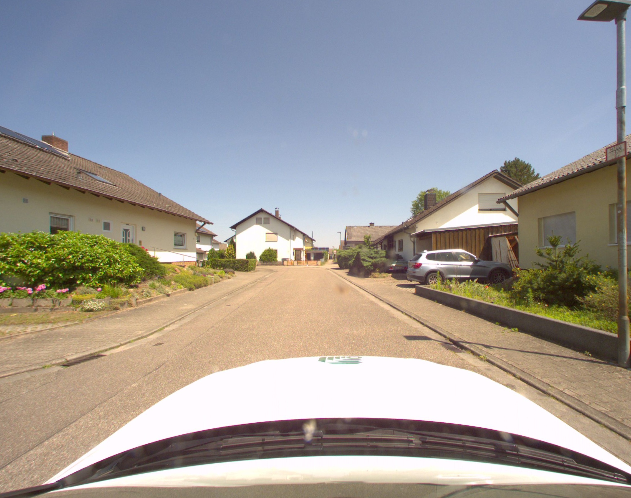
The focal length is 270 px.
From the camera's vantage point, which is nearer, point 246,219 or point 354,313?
point 354,313

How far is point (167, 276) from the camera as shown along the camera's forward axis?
519 inches

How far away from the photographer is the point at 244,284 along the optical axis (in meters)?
15.8

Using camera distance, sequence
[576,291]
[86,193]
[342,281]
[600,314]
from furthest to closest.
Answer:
[342,281] > [86,193] > [576,291] > [600,314]

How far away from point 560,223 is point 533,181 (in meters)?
2.93

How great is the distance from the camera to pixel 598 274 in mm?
5663

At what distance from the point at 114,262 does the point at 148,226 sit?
8.00m

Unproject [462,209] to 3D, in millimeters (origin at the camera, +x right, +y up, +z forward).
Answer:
(10102, 2678, 17661)

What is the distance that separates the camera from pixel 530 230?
34.8 feet

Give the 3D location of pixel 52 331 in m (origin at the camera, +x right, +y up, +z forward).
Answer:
(-5.50, -1.72, 6.12)

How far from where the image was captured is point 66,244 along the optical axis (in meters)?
8.56

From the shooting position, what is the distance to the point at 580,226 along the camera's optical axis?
828cm

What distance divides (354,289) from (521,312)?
766 centimetres

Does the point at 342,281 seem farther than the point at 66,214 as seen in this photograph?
Yes

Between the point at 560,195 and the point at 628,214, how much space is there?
2.33 metres

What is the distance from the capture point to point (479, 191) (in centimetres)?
1754

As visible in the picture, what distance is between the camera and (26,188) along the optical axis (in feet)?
34.4

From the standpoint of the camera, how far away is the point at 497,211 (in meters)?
17.4

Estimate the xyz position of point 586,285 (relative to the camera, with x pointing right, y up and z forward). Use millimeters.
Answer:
(6676, -885, 6076)

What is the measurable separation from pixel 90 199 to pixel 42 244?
5.28 metres

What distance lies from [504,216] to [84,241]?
21.8m

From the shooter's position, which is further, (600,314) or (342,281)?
(342,281)

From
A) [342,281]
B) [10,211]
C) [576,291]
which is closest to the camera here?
[576,291]
